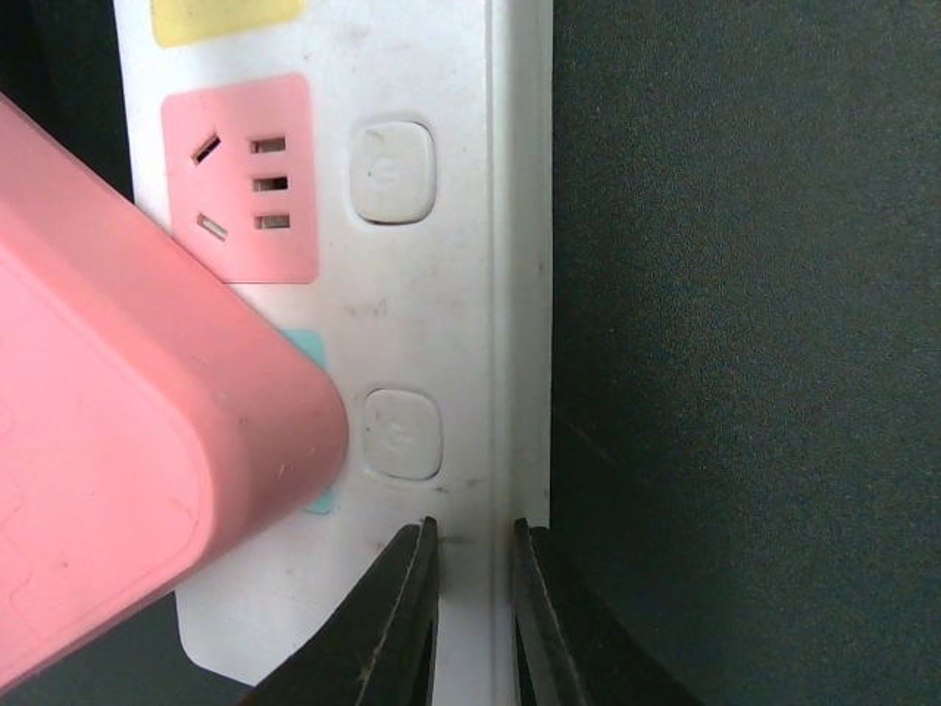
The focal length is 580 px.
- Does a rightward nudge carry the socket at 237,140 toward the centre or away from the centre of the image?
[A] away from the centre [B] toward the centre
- [B]
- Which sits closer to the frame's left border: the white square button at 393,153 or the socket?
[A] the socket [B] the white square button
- [A]
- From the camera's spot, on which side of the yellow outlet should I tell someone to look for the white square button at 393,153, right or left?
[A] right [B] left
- [A]
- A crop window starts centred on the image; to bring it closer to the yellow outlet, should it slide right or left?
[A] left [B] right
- [A]
